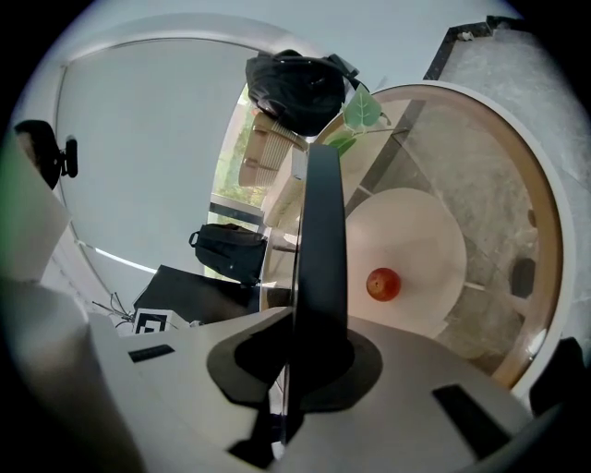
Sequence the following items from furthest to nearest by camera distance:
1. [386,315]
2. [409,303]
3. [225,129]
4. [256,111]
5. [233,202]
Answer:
1. [233,202]
2. [225,129]
3. [256,111]
4. [386,315]
5. [409,303]

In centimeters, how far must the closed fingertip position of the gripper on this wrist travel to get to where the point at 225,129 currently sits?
83.9

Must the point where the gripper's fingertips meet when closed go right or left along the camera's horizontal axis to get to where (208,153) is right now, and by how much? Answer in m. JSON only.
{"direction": "left", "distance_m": 0.475}

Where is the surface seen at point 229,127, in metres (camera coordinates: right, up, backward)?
(-0.350, 0.570, -0.569)

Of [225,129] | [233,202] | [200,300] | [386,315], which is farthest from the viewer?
[233,202]

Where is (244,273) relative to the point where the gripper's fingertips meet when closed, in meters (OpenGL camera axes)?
(-0.320, -0.174, -0.709)

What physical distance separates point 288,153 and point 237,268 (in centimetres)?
70.2

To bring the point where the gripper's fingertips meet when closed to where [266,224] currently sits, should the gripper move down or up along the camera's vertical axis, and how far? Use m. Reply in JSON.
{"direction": "up", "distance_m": 0.099}

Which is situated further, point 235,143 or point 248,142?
point 235,143

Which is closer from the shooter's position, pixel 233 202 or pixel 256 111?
pixel 256 111

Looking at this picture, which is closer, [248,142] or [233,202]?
[248,142]

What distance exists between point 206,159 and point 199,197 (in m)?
0.238

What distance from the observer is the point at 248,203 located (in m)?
1.010

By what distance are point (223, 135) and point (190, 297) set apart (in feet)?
3.058

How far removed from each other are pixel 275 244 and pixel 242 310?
0.575 meters

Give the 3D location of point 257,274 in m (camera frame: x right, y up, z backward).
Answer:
(-0.249, -0.235, -0.832)

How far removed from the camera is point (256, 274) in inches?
32.69

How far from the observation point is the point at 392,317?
276 millimetres

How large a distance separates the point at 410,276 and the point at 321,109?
601 millimetres

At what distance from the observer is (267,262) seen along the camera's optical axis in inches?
20.25

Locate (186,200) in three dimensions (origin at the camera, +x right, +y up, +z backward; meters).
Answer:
(-0.706, 0.230, -0.735)

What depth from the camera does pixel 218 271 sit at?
83.9 cm

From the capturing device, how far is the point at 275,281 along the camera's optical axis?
488 millimetres

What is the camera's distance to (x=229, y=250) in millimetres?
813

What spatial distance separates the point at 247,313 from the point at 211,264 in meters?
0.391

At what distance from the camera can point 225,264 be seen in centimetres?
81.4

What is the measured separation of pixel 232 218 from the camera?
2.999ft
